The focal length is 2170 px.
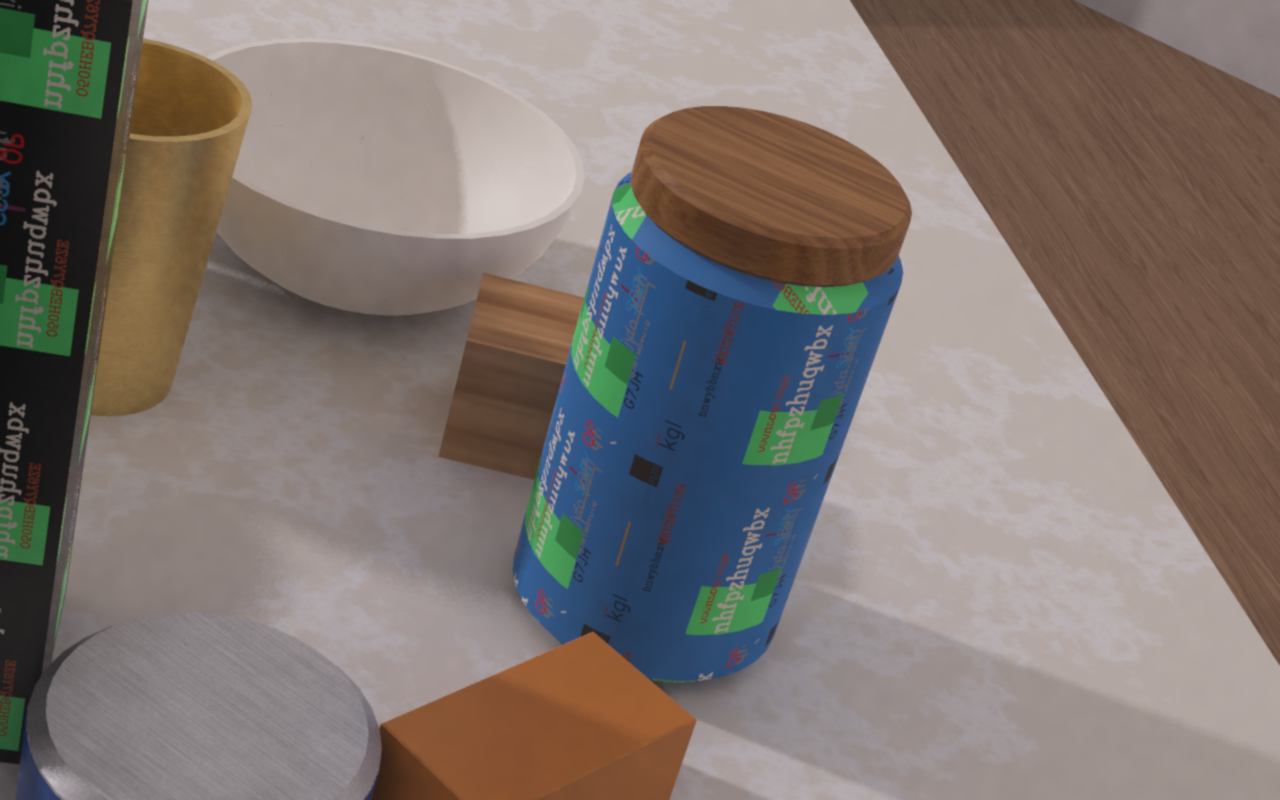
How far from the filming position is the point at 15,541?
503mm

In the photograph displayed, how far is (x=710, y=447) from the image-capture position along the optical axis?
0.58m

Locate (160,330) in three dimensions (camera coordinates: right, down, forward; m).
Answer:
(-0.147, -0.021, 0.662)

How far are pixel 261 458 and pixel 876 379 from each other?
25.1 centimetres

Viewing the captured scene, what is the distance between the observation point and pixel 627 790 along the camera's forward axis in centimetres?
56.5

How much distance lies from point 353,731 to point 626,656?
0.366 ft

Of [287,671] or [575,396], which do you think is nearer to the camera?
[287,671]

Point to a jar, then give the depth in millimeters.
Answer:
(710, 388), 572 millimeters

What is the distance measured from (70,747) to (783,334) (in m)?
0.20

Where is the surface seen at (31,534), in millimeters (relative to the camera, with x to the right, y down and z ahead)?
(-141, 31, 503)

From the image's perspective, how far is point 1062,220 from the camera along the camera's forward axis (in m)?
2.51

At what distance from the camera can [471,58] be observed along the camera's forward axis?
3.176 ft

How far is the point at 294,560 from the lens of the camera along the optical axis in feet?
2.09

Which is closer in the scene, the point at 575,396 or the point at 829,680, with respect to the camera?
the point at 575,396

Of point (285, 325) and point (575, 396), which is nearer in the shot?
point (575, 396)

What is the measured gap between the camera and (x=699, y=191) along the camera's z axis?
55.9 cm

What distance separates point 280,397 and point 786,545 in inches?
7.43

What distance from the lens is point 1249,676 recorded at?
0.71 meters
